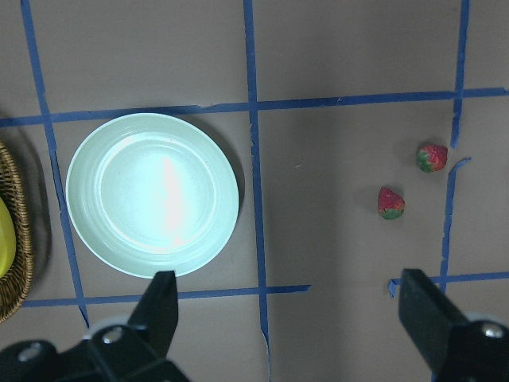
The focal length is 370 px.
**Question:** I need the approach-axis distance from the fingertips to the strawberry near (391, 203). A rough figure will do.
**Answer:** Roughly 28 cm

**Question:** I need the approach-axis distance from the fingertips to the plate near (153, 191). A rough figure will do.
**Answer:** Roughly 28 cm

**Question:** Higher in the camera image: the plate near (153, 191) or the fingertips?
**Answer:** The plate near (153, 191)

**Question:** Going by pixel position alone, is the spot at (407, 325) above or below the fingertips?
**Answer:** Below

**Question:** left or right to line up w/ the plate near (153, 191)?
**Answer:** Left

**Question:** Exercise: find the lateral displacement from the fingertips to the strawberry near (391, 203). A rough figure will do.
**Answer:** Right: 14 cm

